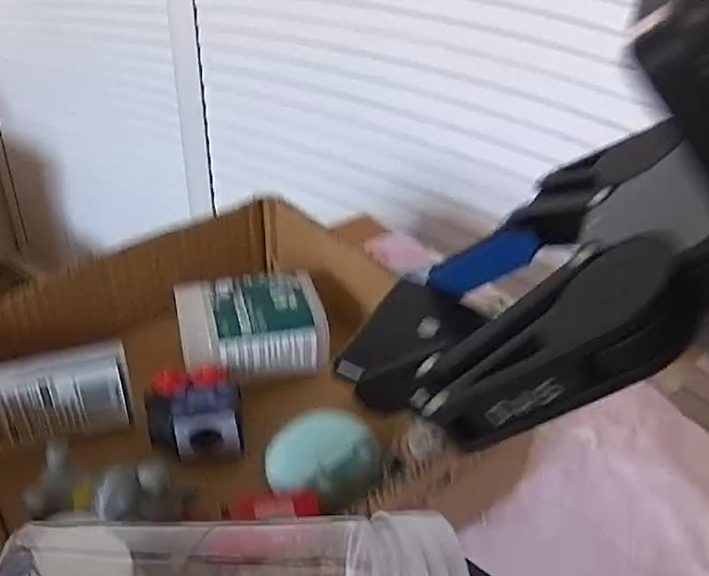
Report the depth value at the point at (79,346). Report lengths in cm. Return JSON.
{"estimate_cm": 41.9}
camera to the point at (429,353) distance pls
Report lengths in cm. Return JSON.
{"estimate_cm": 26.7}
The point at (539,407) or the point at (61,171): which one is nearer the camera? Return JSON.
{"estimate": "point at (539,407)"}
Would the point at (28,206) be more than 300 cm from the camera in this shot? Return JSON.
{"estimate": false}
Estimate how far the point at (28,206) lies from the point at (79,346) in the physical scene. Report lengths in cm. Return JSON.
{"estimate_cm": 113.9}
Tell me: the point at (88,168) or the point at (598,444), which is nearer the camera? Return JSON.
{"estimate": "point at (598,444)"}
